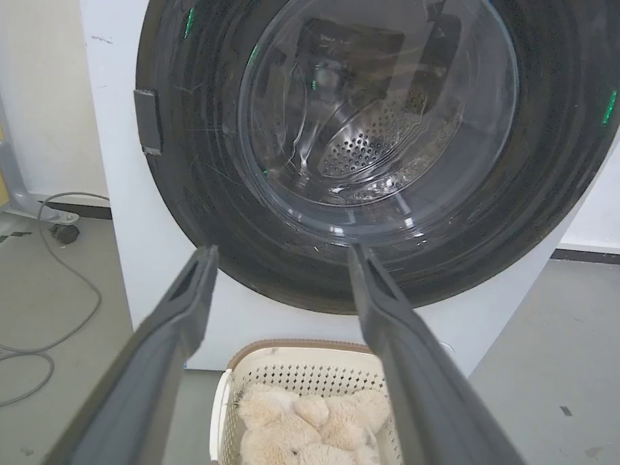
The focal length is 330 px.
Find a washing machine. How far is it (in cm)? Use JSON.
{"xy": [393, 126], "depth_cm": 42.0}
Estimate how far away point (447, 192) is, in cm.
43.9
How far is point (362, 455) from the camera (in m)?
0.402
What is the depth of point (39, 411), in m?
0.534
